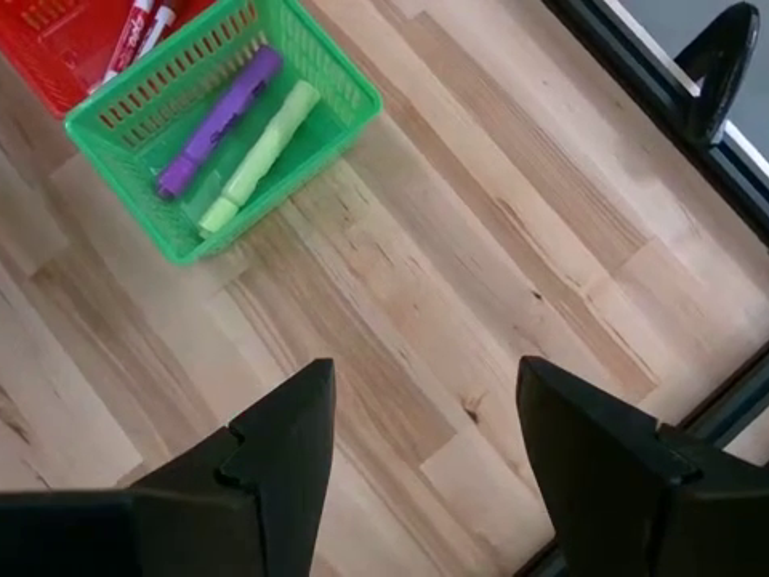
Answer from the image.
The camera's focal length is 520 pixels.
Question: Where would the red basket located at (55, 34) land, bottom or top, once the image is given a quarter-turn counterclockwise?
[A] bottom [B] top
Answer: A

Question: Which side of centre, right or left, is the only one the green basket located at (133, 125) is present in?
[A] right [B] left
Answer: B

